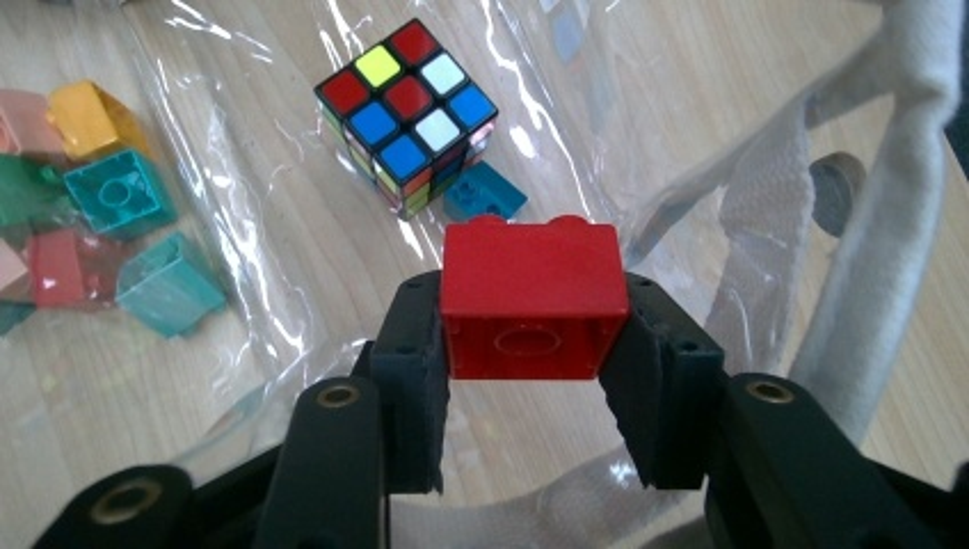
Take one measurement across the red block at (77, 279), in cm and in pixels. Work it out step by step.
True size ≈ 3.3 cm
Edges: (77, 229), (77, 307)
Size in the image = 307 − 229 = 78 px
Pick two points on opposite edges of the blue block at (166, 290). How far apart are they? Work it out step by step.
True size ≈ 4.3 cm
Edges: (142, 252), (191, 329)
Size in the image = √((191 − 142)² + (329 − 252)²) = 91 px
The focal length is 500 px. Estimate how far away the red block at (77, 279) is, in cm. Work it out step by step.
Distance from the camera = focal length × true size ÷ size in the image = 500 × 3.3 ÷ 78 = 21.2 cm
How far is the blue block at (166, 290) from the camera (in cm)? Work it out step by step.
Distance from the camera = focal length × true size ÷ size in the image = 500 × 4.3 ÷ 91 = 23.6 cm
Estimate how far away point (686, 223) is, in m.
0.279
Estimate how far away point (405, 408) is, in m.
0.073
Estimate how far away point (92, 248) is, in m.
0.214
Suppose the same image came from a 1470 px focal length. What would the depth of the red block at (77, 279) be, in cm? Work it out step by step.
Distance from the camera = focal length × true size ÷ size in the image = 1470 × 3.3 ÷ 78 = 62.2 cm
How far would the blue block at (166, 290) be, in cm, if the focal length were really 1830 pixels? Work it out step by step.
Distance from the camera = focal length × true size ÷ size in the image = 1830 × 4.3 ÷ 91 = 86.5 cm
